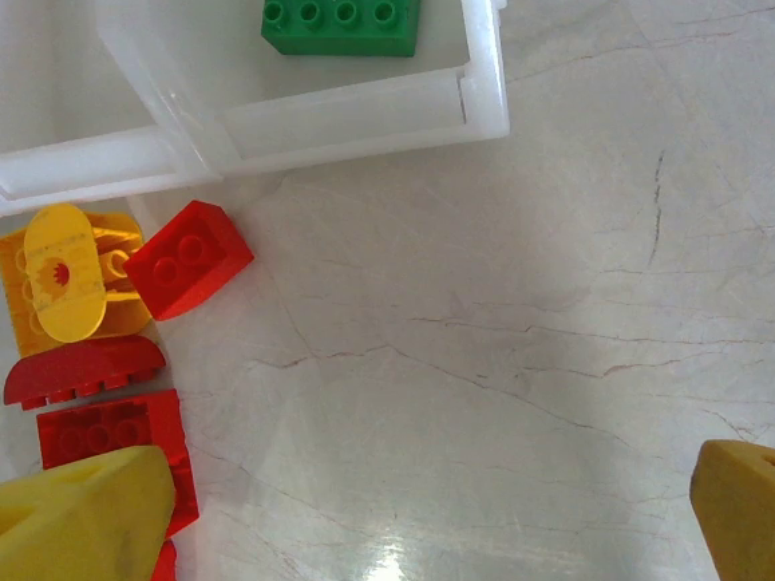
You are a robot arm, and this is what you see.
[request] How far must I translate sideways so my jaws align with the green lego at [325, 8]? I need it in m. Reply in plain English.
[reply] The lateral shift required before the jaws line up with the green lego at [325, 8] is 0.042m left.
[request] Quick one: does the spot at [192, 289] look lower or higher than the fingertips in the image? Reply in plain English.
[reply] The spot at [192, 289] is higher in the image.
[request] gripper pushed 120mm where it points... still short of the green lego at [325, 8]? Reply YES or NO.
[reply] YES.
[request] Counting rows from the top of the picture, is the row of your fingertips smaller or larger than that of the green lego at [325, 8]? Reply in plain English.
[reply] The row number is larger for the fingertips.
